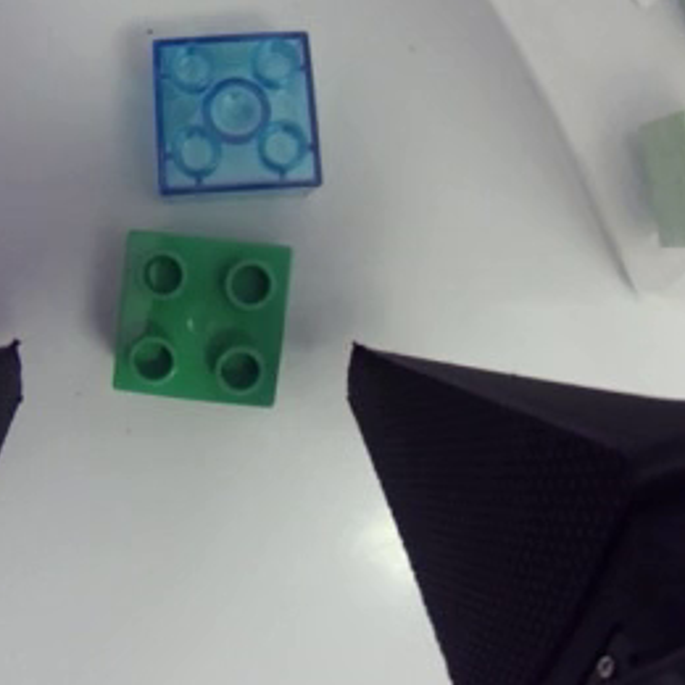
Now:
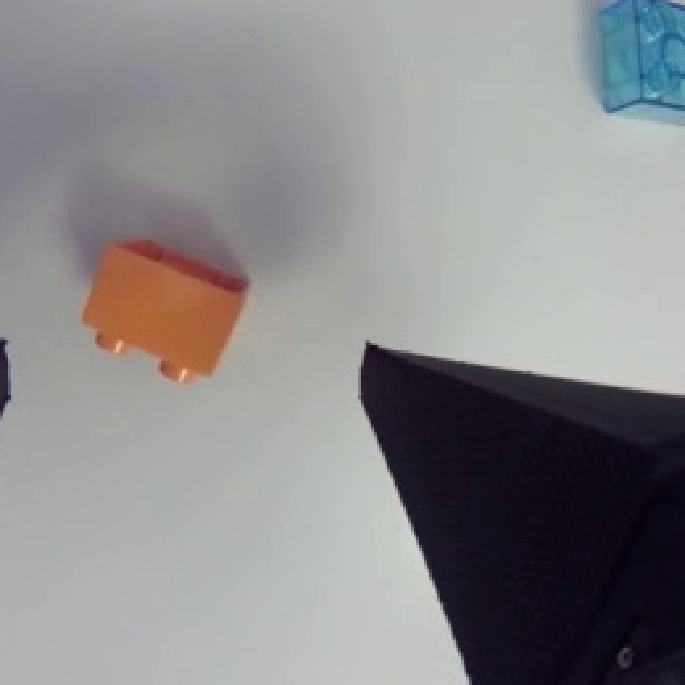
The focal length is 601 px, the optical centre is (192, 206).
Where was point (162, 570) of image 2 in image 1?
out of view
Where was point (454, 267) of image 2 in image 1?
out of view
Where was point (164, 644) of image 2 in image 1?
out of view
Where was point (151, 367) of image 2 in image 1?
out of view
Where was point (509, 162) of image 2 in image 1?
[29, 285]
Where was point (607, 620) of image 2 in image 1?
on the gripper
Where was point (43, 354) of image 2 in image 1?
out of view
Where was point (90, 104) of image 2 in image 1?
out of view
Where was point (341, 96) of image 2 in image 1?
out of view
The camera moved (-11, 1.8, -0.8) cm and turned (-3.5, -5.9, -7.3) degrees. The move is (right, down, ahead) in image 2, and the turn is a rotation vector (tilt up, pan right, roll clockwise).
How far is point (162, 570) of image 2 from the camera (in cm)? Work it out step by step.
Same point in image 1: out of view, so can't triangulate
Estimated depth ≈ 15.6 cm
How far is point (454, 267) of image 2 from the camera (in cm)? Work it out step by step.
Same point in image 1: out of view, so can't triangulate
Estimated depth ≈ 14.7 cm
